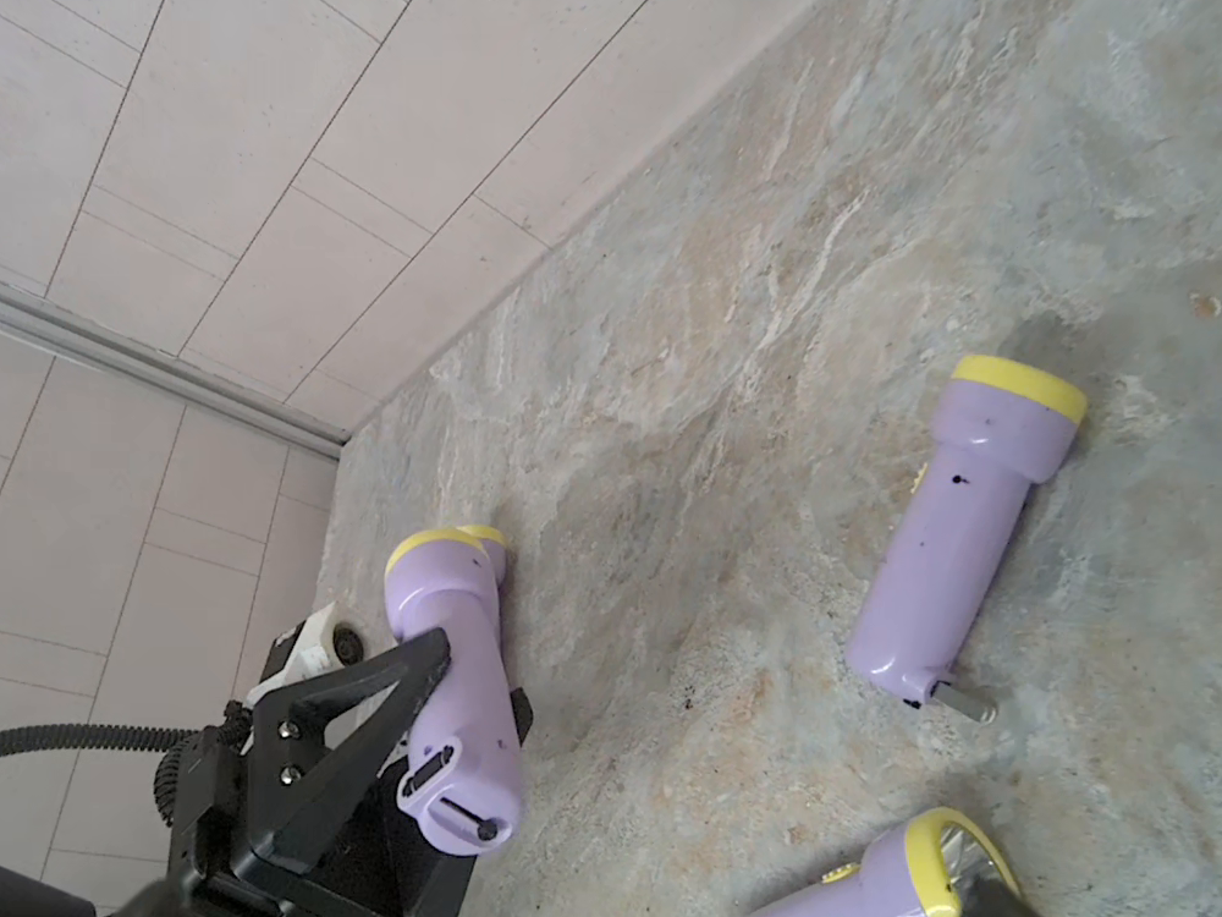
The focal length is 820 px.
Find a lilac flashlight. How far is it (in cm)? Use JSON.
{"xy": [464, 786], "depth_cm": 26.2}
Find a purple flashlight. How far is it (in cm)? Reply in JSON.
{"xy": [1009, 415], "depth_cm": 29.2}
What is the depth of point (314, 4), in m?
0.56
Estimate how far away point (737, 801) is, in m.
0.38
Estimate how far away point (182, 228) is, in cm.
73.2
